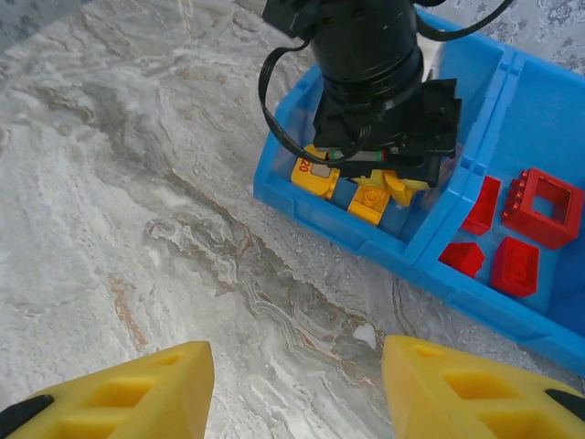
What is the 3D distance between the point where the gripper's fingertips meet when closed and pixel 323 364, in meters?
0.219

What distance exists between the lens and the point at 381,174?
0.305 metres

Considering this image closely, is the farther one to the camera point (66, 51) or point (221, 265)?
point (66, 51)

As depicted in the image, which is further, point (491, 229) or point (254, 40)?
point (254, 40)

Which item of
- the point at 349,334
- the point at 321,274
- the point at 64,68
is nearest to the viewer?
the point at 349,334

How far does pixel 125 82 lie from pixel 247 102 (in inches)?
5.81

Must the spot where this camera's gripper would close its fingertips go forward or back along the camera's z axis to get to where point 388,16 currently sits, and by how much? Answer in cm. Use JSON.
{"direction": "forward", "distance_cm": 7.2}

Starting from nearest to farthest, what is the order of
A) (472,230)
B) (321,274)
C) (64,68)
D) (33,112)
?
(321,274) < (472,230) < (33,112) < (64,68)

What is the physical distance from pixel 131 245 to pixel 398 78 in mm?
265

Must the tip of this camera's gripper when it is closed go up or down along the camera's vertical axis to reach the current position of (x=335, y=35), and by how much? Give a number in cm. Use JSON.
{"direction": "up", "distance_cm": 12.5}

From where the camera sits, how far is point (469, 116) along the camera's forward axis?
328 mm

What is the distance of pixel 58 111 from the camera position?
0.393m

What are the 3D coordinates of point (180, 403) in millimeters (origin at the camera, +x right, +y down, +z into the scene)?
(-23, 37, 70)

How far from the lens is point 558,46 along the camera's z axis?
0.459 m

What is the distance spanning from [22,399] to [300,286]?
228 millimetres

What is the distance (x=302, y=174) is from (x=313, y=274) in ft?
0.313

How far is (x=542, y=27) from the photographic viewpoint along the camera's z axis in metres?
0.452

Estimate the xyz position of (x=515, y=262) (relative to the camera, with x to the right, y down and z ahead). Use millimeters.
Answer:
(206, 40, 329)

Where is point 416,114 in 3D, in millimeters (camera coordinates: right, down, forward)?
(78, -67, 228)

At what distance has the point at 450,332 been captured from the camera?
31.8 centimetres

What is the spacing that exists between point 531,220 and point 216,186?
31.8 cm

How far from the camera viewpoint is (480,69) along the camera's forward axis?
1.163 feet

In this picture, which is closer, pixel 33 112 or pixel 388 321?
pixel 388 321

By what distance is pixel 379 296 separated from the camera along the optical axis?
32.7 cm

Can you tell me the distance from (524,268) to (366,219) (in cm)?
15.1

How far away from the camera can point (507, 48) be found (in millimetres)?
340

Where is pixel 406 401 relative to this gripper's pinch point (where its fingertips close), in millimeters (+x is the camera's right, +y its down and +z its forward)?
(23, 4, -16)
